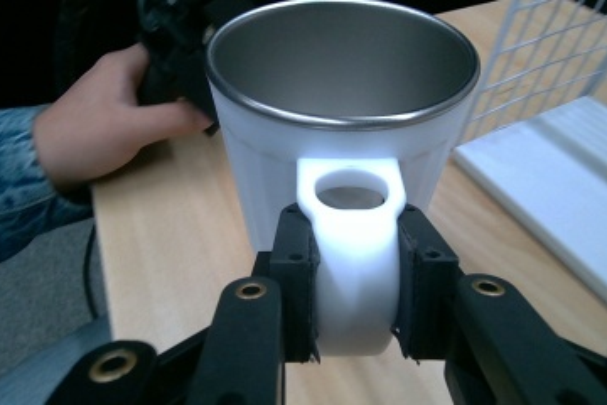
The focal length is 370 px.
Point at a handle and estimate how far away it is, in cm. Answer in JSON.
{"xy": [354, 232], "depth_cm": 7.7}
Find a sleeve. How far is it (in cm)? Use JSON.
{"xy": [14, 206], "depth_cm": 22.6}
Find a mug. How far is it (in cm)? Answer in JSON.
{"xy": [376, 135], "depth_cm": 8.8}
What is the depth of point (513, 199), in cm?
24.3
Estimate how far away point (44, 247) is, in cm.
101.6
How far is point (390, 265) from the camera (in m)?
0.077
